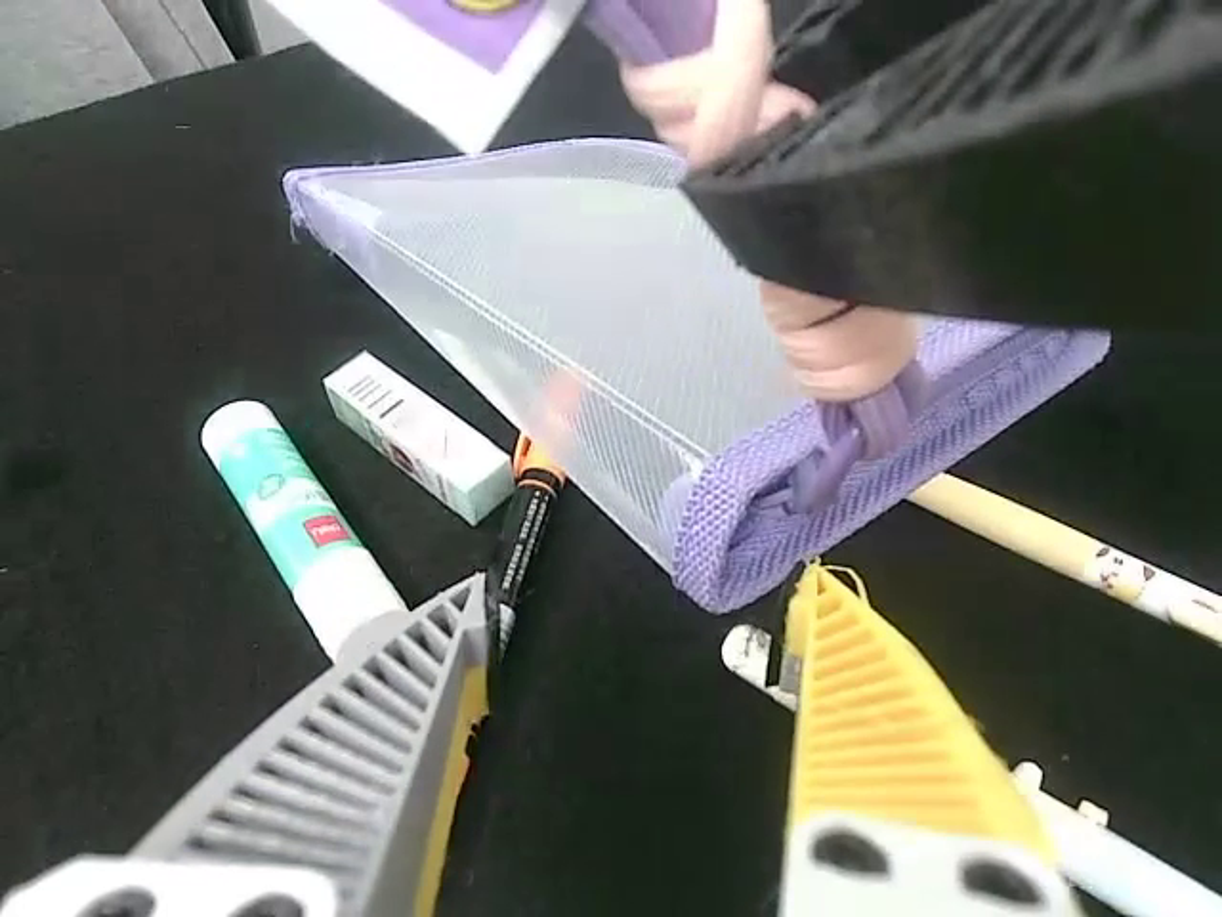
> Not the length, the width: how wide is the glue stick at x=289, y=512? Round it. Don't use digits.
Two centimetres
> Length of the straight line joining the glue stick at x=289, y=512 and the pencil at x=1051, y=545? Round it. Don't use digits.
Nineteen centimetres
